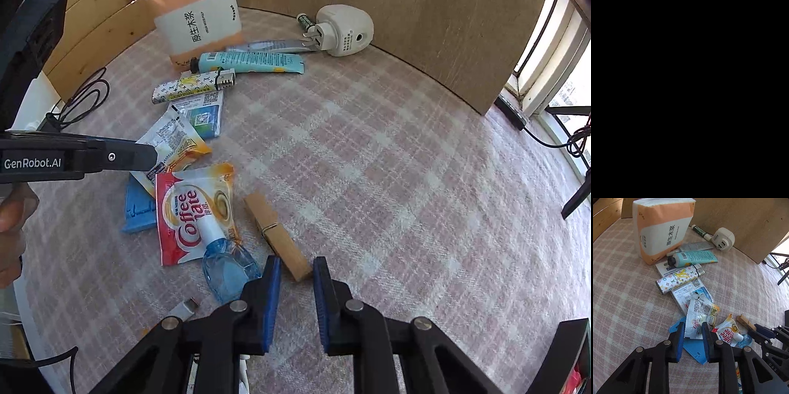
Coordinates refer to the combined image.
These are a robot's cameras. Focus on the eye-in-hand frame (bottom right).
Q1. Does the marker seen at x=700, y=232 lie farther from the camera than the white plug adapter seen at x=723, y=239? Write 1 for yes and 0 for no.
A1. 1

Q2. Compared with the patterned lighter seen at x=678, y=279, is the point at x=738, y=305 closer to the camera? Write 1 for yes and 0 for no.
A2. 0

Q3. What's the as-the-crow-flies distance from the white plug adapter seen at x=723, y=239 to the orange tissue pack seen at x=662, y=229 (centimetres)? Digits only.
A3. 13.9

